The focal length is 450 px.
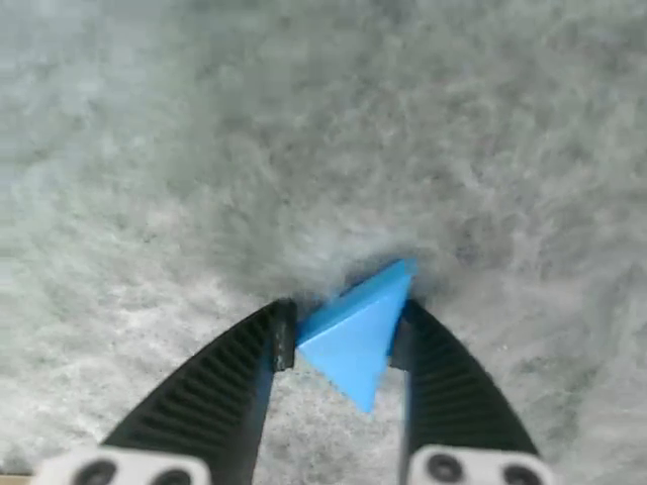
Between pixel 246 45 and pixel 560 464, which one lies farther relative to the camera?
pixel 560 464

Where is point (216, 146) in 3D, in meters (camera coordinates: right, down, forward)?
(-0.024, -0.020, 0.095)

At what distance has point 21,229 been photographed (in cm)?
10.4

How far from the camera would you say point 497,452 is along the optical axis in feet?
0.26

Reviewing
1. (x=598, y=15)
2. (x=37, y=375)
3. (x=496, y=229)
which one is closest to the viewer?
(x=598, y=15)

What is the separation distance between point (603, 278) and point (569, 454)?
0.218ft

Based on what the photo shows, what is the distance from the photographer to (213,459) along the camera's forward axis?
0.08m

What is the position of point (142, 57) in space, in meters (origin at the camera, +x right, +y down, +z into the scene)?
(-0.036, -0.035, 0.087)

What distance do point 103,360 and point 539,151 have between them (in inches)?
4.71

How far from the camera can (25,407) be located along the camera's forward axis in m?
0.13

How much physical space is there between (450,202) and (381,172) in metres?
0.02

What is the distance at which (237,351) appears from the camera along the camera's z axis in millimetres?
101

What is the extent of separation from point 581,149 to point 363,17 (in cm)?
5.2

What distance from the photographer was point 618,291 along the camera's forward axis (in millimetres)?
113

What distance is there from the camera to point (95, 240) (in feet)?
0.35

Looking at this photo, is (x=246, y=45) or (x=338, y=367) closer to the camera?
(x=246, y=45)

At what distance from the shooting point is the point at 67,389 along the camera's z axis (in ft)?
0.42

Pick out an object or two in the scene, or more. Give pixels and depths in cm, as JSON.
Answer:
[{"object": "blue triangle", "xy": [354, 338], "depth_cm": 11.0}]
